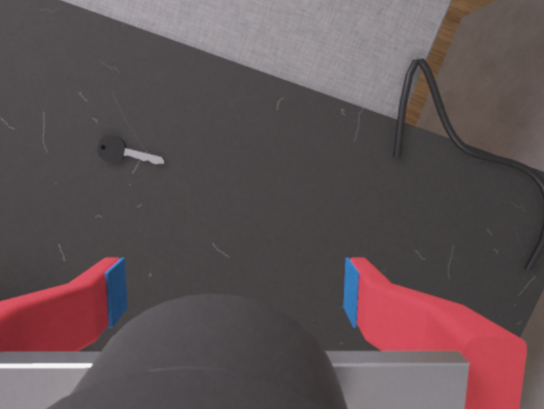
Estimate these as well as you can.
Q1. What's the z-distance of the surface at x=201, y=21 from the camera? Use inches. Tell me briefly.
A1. The surface at x=201, y=21 sits 11.1 in from the camera.

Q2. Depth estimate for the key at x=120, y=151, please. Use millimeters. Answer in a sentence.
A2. The distance between the lens and the key at x=120, y=151 is 291 mm.

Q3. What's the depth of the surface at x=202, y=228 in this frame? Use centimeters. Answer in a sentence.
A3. In camera coordinates, the surface at x=202, y=228 has a depth of 31.3 cm.

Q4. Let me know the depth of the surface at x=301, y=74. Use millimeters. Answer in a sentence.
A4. Looking through the camera, the surface at x=301, y=74 is about 294 mm away.

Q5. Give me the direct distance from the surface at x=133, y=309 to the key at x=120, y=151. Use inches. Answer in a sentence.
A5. The direct distance between the surface at x=133, y=309 and the key at x=120, y=151 works out to 5.5 in.

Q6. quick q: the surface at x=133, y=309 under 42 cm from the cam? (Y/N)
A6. Y.

